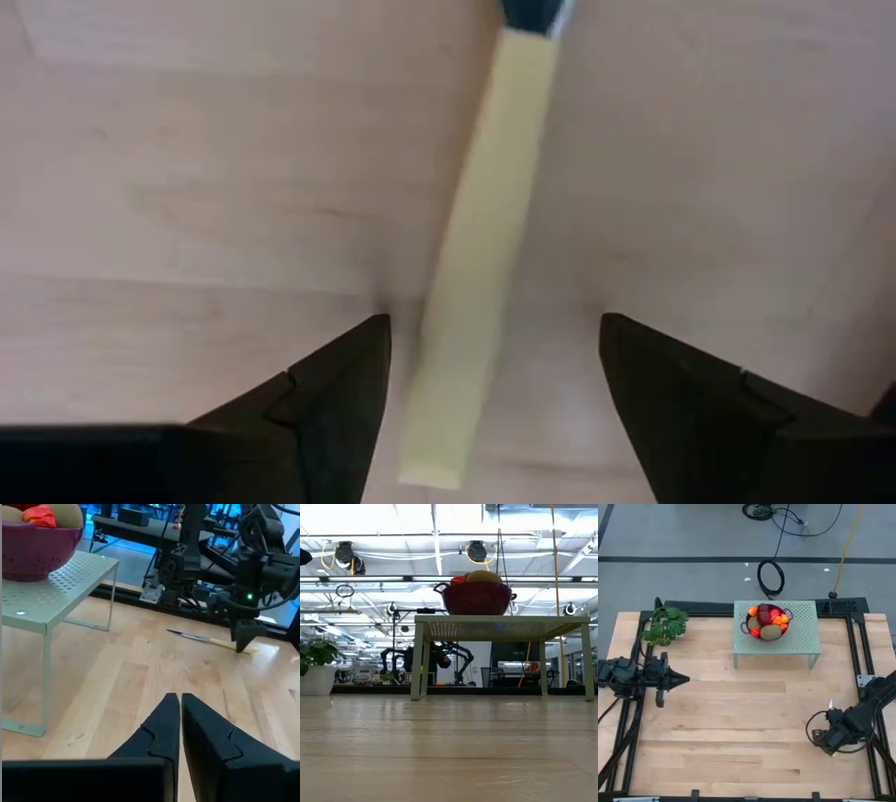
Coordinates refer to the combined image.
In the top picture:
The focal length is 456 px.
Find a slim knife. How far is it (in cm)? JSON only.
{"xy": [477, 282], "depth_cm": 10.8}
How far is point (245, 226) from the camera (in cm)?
10.0
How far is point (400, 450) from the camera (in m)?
0.14
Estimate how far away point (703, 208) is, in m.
0.10
